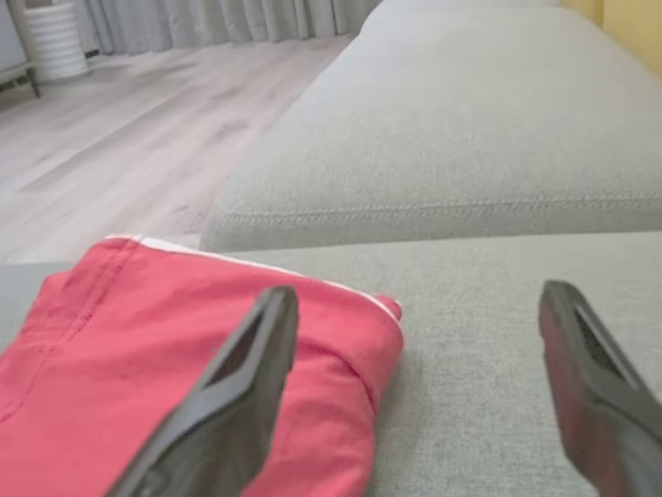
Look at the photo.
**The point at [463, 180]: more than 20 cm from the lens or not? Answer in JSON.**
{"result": true}

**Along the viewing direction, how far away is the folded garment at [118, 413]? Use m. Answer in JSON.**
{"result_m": 0.219}

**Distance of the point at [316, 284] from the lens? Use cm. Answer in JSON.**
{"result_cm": 24.4}

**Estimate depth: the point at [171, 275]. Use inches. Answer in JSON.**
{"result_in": 10.5}

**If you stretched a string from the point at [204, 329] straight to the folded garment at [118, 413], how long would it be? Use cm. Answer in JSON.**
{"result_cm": 4.2}

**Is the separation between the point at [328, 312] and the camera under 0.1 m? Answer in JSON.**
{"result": false}

